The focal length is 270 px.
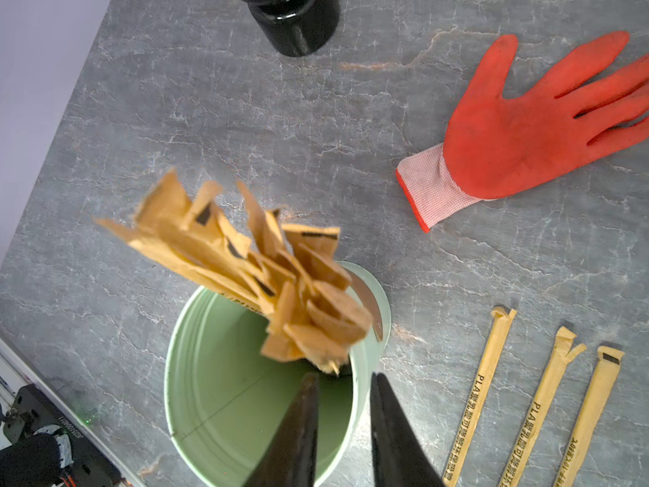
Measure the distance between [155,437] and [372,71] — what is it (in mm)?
464

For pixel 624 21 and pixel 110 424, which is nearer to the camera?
pixel 624 21

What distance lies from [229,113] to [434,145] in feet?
0.81

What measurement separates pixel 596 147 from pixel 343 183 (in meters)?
0.22

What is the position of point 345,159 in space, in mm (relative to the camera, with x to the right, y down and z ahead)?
(23, -85, 290)

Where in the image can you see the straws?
[220,253]

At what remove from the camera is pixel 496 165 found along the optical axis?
23.4cm

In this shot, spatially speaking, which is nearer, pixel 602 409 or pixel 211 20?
pixel 602 409

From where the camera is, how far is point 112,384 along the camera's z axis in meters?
0.37

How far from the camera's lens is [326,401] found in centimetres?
20.4

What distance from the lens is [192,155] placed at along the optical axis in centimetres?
35.4

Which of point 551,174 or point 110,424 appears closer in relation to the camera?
point 551,174

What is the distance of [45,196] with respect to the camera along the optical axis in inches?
17.23

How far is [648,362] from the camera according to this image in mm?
200

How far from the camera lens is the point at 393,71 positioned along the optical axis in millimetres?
280

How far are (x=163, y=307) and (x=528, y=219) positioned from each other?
1.340 ft

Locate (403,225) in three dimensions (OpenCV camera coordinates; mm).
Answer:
(79, -17, 266)

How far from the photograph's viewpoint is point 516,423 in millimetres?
226
